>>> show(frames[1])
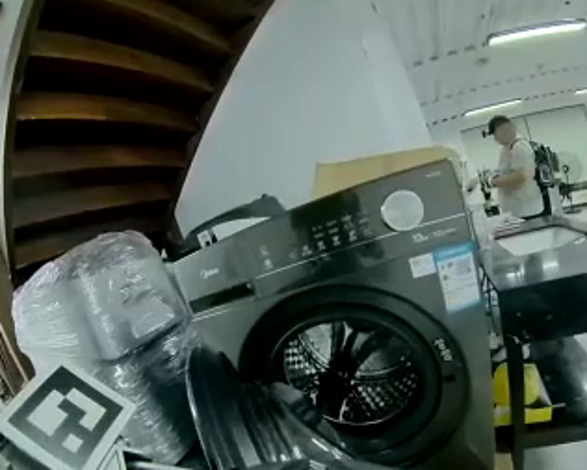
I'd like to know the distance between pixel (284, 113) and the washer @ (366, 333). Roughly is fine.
1571mm

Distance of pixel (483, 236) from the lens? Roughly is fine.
987mm

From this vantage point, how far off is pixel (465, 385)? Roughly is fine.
418mm

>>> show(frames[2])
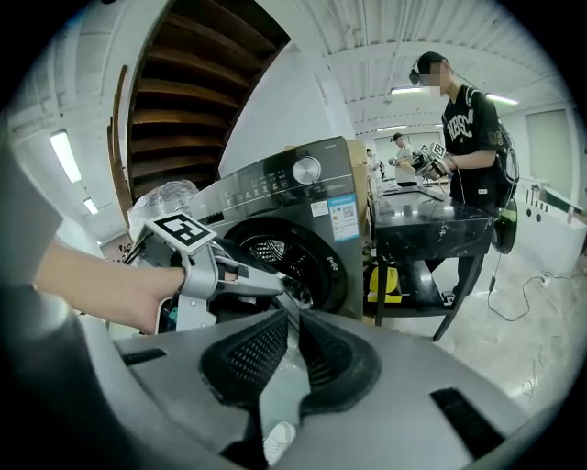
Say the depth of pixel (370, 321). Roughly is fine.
642mm

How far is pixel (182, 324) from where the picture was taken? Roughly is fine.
94mm

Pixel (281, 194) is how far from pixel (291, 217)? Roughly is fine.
66mm

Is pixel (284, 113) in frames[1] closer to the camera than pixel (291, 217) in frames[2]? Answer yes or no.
no

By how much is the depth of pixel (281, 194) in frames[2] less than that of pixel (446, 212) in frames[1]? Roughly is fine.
84mm

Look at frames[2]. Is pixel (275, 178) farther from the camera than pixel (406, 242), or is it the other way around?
pixel (406, 242)

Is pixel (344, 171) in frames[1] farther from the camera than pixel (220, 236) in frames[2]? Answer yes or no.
yes

